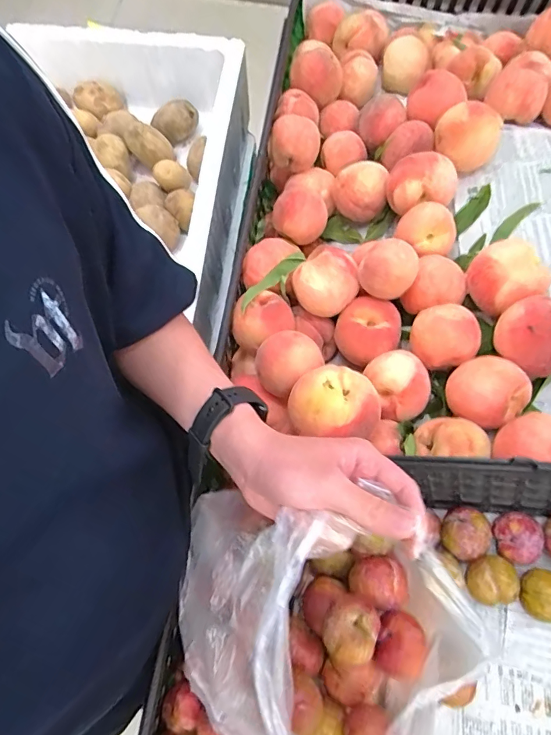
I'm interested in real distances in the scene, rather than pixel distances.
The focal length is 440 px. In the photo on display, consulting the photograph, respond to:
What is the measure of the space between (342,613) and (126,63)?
101.6 centimetres

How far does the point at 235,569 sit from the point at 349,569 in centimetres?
10.9

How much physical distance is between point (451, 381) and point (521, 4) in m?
0.785

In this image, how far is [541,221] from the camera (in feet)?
1.776

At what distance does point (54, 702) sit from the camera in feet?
0.841

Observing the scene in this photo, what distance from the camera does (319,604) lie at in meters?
0.348

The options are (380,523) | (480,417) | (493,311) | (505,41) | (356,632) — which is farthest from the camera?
(505,41)

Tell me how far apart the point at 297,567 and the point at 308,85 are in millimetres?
669

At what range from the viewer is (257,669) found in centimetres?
24.3

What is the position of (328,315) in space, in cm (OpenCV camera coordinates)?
(6.1, -5.8, 50.9)

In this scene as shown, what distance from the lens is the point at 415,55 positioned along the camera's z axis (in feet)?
2.272

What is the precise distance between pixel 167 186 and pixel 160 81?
0.791ft

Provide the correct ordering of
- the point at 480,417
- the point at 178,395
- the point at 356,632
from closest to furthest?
the point at 356,632 < the point at 178,395 < the point at 480,417

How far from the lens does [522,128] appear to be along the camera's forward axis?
0.620 m

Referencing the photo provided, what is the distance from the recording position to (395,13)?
2.621 ft

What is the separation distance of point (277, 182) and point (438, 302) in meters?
0.332

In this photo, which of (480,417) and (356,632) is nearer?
(356,632)

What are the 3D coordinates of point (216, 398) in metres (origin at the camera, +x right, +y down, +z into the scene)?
(-0.045, 0.024, 0.337)

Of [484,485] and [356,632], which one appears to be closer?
[356,632]

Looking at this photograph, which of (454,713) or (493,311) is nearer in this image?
(454,713)

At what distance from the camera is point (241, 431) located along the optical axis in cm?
31.7

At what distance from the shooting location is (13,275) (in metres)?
0.197

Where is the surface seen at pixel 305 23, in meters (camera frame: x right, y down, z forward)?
(0.051, -0.570, 0.764)
